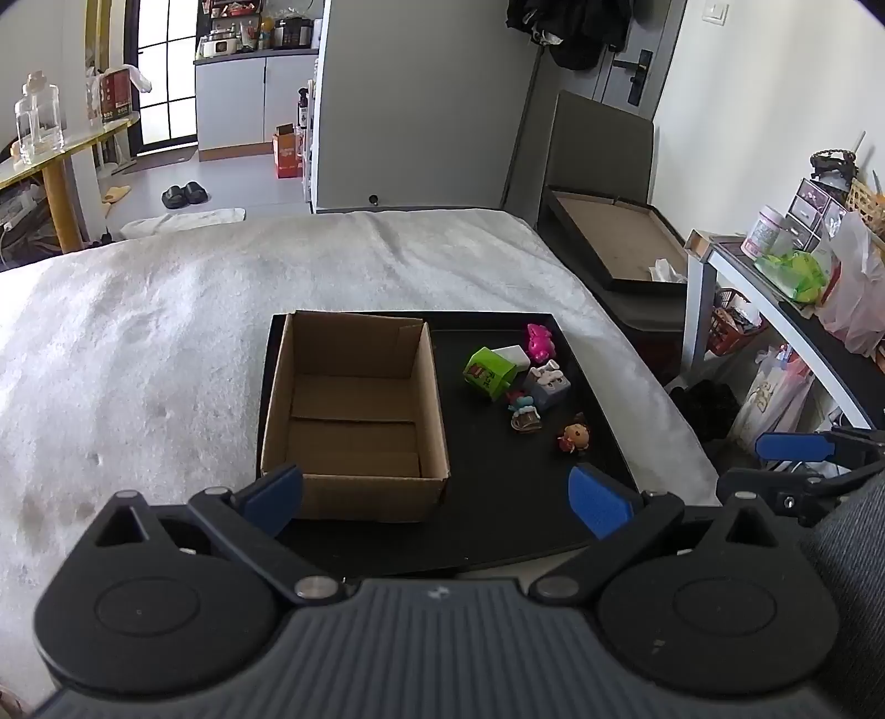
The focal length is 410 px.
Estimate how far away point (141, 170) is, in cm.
200.4
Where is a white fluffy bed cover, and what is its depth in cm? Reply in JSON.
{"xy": [133, 348], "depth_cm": 44.9}
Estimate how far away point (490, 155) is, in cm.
163.3
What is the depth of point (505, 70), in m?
1.333
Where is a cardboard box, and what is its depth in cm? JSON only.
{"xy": [354, 413], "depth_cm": 42.3}
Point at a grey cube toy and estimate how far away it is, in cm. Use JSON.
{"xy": [545, 383], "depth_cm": 46.3}
